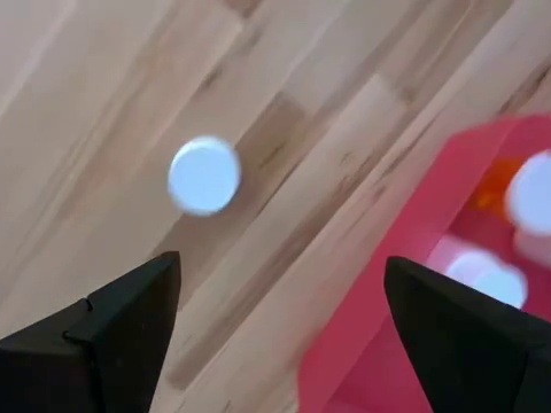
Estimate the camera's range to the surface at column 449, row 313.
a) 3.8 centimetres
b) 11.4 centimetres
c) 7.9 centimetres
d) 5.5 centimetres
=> c) 7.9 centimetres
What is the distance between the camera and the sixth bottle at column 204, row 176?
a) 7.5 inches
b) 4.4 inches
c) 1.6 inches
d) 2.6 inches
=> a) 7.5 inches
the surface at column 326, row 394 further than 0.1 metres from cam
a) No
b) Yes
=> b) Yes
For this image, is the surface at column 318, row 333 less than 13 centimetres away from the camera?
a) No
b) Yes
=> a) No
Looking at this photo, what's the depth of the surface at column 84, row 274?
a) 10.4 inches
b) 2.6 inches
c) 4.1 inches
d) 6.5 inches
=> a) 10.4 inches
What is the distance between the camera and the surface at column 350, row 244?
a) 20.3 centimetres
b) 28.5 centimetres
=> b) 28.5 centimetres
